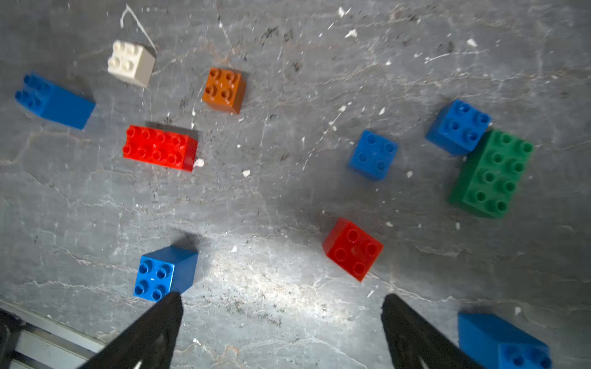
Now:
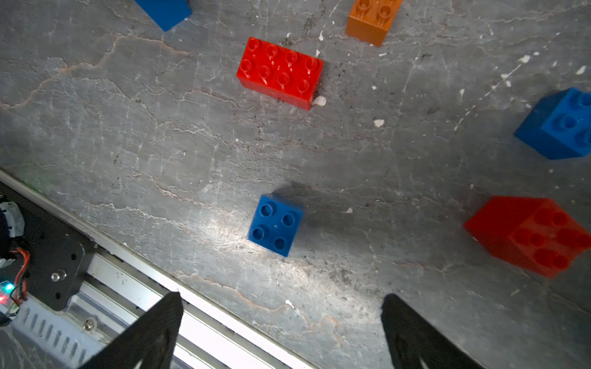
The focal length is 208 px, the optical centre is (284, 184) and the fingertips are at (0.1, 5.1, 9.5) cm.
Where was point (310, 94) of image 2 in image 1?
[180, 162]
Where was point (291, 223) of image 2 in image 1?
[163, 276]
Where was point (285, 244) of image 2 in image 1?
[161, 294]
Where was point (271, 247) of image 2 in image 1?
[151, 298]
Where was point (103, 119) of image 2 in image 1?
[23, 206]
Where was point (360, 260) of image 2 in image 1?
[249, 291]
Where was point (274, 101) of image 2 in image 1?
[163, 168]
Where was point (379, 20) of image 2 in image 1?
[226, 98]
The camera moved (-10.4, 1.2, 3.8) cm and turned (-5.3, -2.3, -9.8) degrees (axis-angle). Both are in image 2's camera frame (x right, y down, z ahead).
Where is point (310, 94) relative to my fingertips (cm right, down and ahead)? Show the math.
In image 1: (180, 162)
Lens distortion: small
With the camera's turn undone = (180, 162) rotated by (5.3, 2.3, 9.8) degrees = (195, 126)
Shift in x = 195 − 310 = -115 px
Pixels from centre = 195 − 284 = -89 px
Depth = (focal length × move right − pixels from centre × move ahead) ÷ shift = (208 × (-10.4) − (-89) × 3.8) ÷ (-115) = (-2163.2 − (-338.2)) ÷ (-115) = -1825 ÷ (-115) = 15.9 cm
Right of the camera ≈ 1.9 cm
Down from the camera ≈ -6.4 cm
Offset = (right, down, depth) − fingertips = (1.9, -6.4, 15.9) − (0.1, 5.1, 9.5) = (1.8, -11.5, 6.4) cm
Between the fingers? no
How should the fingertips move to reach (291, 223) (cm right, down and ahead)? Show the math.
In image 1: (163, 276)
Lens distortion: small
With the camera's turn undone = (163, 276) rotated by (5.3, 2.3, 9.8) degrees = (166, 232)
Shift in x = 166 − 291 = -125 px
Pixels from centre = 166 − 284 = -118 px
Depth = (focal length × move right − pixels from centre × move ahead) ÷ shift = (208 × (-10.4) − (-118) × 3.8) ÷ (-125) = (-2163.2 − (-448.4)) ÷ (-125) = -1714.8 ÷ (-125) = 13.7 cm
Right of the camera ≈ 0.4 cm
Down from the camera ≈ 2.4 cm
Offset = (right, down, depth) − fingertips = (0.4, 2.4, 13.7) − (0.1, 5.1, 9.5) = (0.3, -2.7, 4.2) cm
Between the fingers? no
